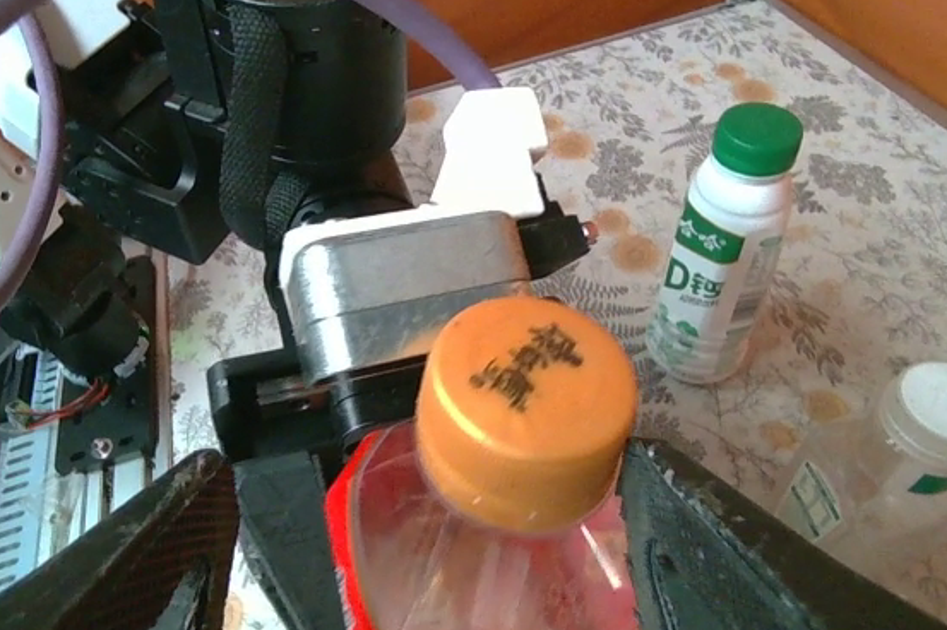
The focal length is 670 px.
[request] Quick question: the red bottle seen at (x=428, y=564) or the white bottle seen at (x=716, y=279), which is farther from the gripper's fingertips?
[reply] The white bottle.
[request] Relative position in the image: is the white bottle seen at (x=716, y=279) right or left of the orange cap seen at (x=530, y=391)?
[reply] Right.
[request] Suppose the orange cap seen at (x=530, y=391) doesn't move. Would the white bottle seen at (x=716, y=279) have to travel farther from the camera or closer to the camera to reach it?
[reply] Closer.
[request] Which way does the orange cap seen at (x=530, y=391) have to go in the picture to reach the red bottle seen at (x=428, y=564)? Up or down?
[reply] Down.
